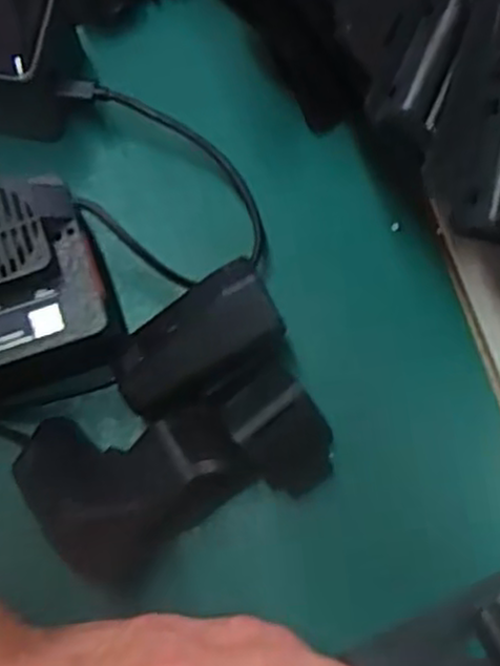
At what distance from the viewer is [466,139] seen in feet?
0.917

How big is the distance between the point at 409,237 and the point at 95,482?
175 mm

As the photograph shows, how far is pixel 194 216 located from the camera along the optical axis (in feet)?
1.218

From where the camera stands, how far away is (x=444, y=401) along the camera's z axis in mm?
344

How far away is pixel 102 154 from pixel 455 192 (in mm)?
170

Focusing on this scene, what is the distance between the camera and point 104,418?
0.336 m

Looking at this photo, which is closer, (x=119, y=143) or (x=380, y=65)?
(x=380, y=65)

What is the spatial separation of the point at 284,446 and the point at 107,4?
22.4 centimetres

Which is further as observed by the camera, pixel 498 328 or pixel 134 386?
pixel 498 328

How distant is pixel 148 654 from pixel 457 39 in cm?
24.3

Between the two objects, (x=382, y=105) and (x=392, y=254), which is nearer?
(x=382, y=105)

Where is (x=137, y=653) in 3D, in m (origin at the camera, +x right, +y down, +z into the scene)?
(-0.041, 0.117, 0.277)

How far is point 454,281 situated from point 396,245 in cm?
3.0

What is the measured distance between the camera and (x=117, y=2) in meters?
0.378

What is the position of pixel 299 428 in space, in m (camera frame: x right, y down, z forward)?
(0.020, 0.038, 0.312)

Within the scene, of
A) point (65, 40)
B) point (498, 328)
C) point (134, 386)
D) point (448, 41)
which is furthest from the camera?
point (65, 40)

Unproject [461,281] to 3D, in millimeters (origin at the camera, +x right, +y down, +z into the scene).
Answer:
(94, -23, 348)

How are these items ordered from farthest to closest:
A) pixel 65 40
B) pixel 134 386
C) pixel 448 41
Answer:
1. pixel 65 40
2. pixel 134 386
3. pixel 448 41

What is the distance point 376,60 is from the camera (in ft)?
0.918

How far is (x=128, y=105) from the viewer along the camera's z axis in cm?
35.7

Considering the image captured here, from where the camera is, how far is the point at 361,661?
30.8 centimetres

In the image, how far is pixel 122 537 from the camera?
0.276 meters

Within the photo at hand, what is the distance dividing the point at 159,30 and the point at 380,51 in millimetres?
146
